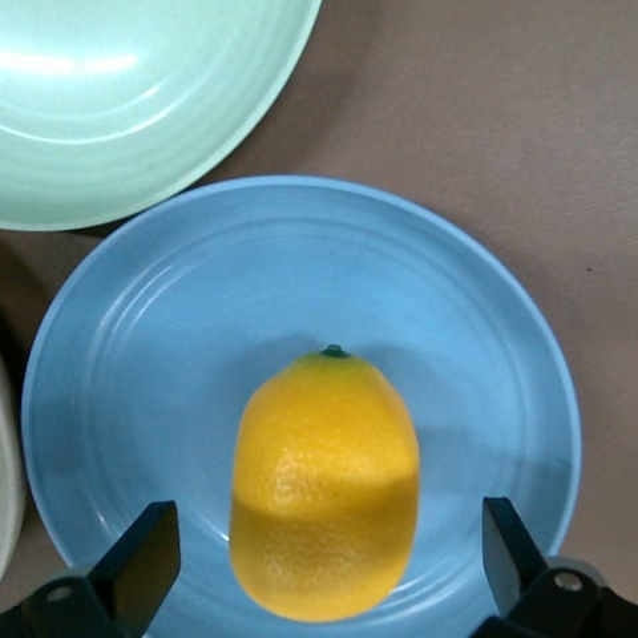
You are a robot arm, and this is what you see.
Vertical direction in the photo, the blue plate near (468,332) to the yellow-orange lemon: down.
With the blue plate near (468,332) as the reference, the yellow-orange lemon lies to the left in the picture.
